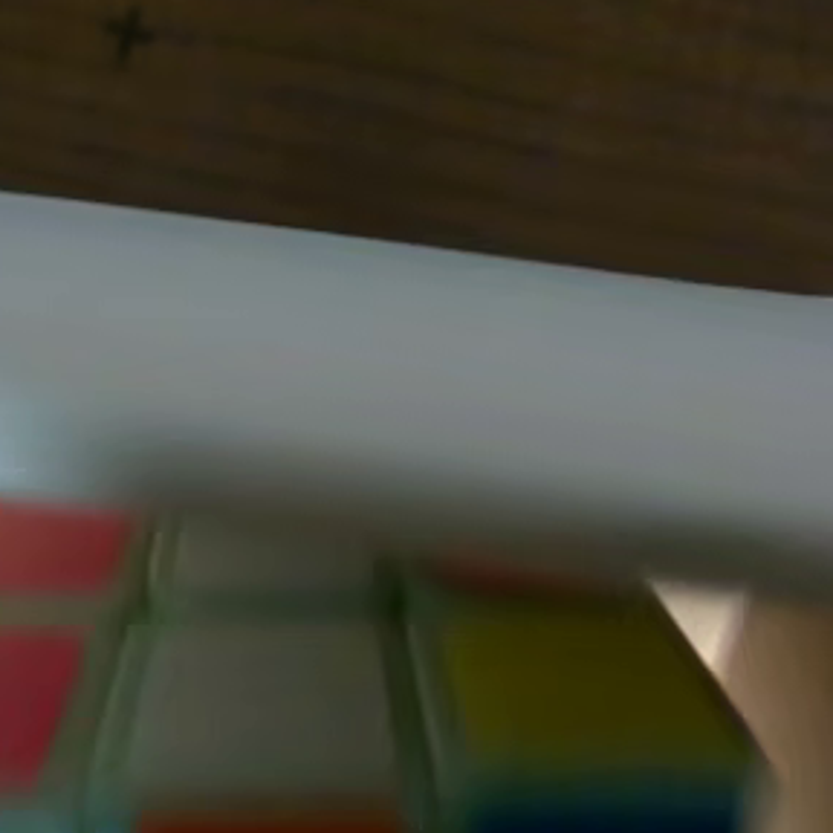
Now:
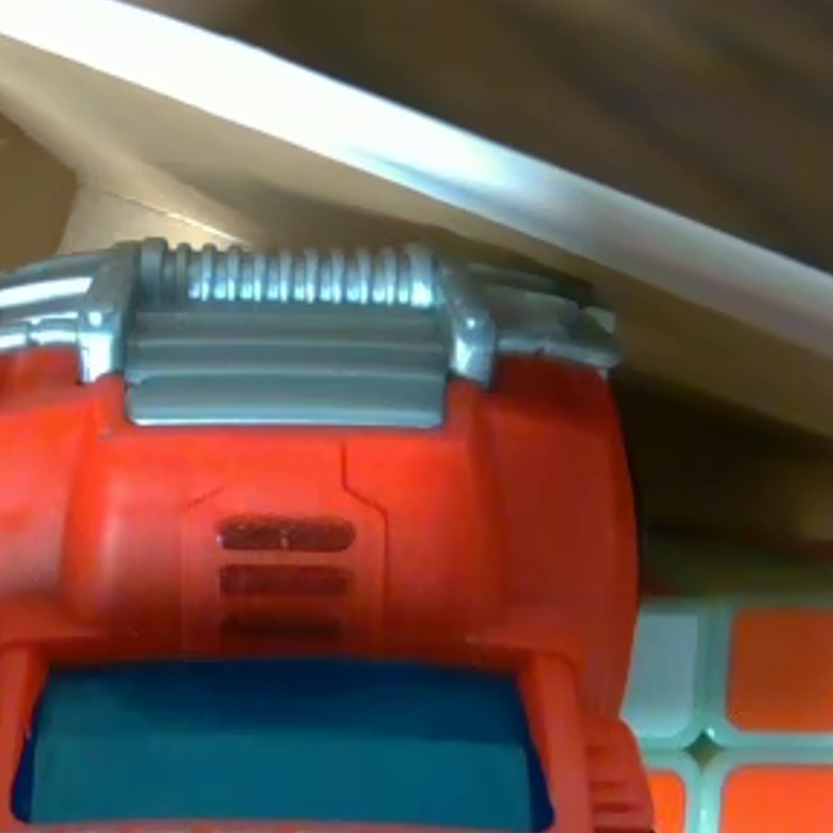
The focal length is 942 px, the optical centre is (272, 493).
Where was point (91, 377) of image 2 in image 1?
out of view
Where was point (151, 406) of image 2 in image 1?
out of view
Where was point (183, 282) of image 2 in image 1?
out of view
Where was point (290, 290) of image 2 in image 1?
out of view
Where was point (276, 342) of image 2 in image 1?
out of view
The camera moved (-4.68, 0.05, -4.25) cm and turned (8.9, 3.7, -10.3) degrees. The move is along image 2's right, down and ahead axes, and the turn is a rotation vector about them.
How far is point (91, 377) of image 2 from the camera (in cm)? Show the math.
In image 1: out of view, so can't triangulate
Depth by eye ~ 8.0 cm
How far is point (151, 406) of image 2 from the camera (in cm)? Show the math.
In image 1: out of view, so can't triangulate
Depth by eye ~ 7.8 cm
